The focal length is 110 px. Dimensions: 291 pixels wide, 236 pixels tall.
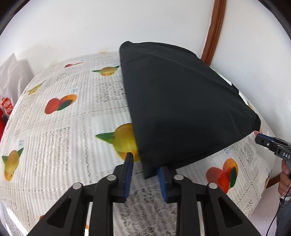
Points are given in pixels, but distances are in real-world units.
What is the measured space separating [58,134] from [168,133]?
0.167 meters

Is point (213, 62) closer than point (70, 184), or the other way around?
point (70, 184)

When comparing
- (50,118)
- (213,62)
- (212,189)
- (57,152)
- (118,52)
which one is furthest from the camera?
(213,62)

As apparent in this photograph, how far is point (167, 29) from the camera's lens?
0.450 m

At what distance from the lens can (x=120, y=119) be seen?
0.182m

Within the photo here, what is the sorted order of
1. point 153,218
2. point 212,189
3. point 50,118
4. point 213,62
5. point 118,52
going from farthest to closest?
point 213,62 → point 118,52 → point 50,118 → point 153,218 → point 212,189

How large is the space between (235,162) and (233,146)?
34 mm

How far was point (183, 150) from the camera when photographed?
0.353 ft

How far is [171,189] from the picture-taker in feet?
0.220

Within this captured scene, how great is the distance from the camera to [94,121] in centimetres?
17.2

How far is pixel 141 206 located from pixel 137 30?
0.599 metres

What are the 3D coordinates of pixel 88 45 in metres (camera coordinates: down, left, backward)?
(-0.326, 0.248, -0.387)

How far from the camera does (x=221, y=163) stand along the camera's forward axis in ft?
0.466

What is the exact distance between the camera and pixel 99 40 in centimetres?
39.5

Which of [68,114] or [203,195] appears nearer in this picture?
[203,195]

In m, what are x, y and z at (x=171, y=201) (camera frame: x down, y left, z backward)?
(0.057, -0.018, -0.062)

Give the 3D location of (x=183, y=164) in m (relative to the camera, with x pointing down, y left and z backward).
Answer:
(0.056, -0.046, -0.127)

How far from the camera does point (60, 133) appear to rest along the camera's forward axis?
0.146 m

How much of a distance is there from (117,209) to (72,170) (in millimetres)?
74

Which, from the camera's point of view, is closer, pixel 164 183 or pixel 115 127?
pixel 164 183

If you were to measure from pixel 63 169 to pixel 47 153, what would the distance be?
0.043 meters

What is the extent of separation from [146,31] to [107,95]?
43.5 cm

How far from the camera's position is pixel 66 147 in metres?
0.134
